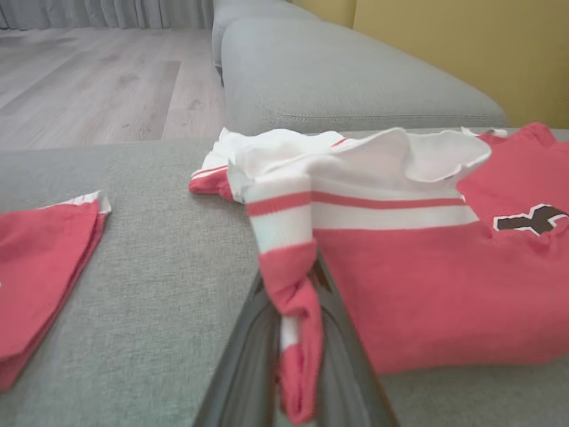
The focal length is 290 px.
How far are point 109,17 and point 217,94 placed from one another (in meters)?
2.239

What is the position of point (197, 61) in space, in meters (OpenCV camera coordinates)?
(-0.586, -1.029, 2.000)

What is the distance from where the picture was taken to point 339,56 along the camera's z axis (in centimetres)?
69.2

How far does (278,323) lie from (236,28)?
1.311 meters

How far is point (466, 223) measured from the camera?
0.465 ft

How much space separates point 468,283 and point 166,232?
17.3 cm

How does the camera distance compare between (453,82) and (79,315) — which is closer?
(79,315)

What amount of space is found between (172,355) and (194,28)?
3539mm

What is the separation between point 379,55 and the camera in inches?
29.46

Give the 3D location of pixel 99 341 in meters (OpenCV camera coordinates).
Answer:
(-0.085, 0.059, 0.131)

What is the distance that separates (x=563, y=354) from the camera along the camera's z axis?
125 mm

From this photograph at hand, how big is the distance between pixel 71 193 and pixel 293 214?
8.57 inches

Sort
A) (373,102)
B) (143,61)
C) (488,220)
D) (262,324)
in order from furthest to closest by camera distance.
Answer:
(143,61) > (373,102) > (488,220) > (262,324)

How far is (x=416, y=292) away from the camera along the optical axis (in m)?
0.121

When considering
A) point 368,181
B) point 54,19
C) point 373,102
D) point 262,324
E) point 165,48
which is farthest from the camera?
point 54,19

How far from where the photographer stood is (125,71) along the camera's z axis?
1.744 m

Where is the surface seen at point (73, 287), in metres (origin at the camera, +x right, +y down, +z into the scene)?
(-0.112, 0.040, 0.152)

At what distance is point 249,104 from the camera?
0.572 m

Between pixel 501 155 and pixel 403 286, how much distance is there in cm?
26.1

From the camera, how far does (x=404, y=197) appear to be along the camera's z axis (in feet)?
0.414

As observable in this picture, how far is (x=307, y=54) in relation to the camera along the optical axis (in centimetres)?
69.3

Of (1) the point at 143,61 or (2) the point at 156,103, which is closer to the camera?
(2) the point at 156,103

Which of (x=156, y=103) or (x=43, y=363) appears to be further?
(x=156, y=103)
